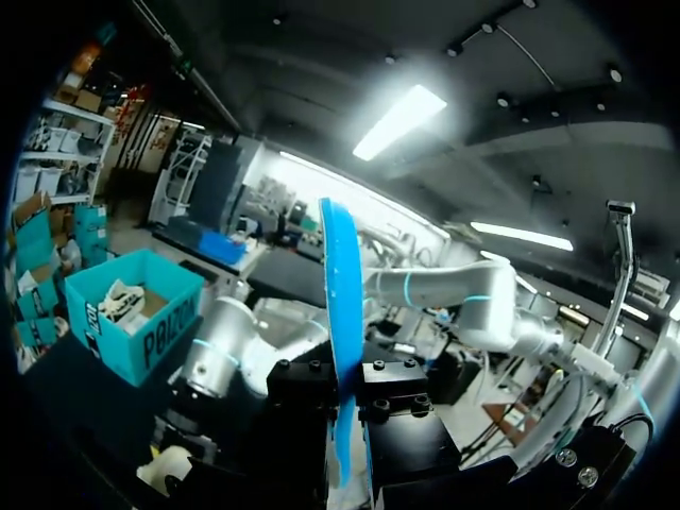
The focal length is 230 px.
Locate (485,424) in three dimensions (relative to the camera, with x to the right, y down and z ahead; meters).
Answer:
(1.506, 1.773, 1.596)

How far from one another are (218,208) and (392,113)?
193.3 centimetres

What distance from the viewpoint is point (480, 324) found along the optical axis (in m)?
0.367

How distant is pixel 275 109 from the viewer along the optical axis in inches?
149.98

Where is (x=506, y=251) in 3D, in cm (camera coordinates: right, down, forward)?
(404.8, -25.0, 464.5)

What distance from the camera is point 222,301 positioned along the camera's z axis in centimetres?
39.2

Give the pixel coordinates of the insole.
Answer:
[342,308]

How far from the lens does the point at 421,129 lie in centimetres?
271.1

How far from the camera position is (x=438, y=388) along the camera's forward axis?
177.2 cm

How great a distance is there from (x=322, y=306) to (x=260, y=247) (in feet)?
3.703

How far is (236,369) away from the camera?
35.3 cm

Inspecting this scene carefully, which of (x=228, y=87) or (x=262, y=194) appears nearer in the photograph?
(x=228, y=87)

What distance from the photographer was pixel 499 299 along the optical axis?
0.366 m

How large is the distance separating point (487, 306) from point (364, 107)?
3370mm

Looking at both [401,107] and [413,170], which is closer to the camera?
[401,107]

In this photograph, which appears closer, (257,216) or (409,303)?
(409,303)

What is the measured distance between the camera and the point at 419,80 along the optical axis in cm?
179.3

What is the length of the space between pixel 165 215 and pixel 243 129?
8.529 ft
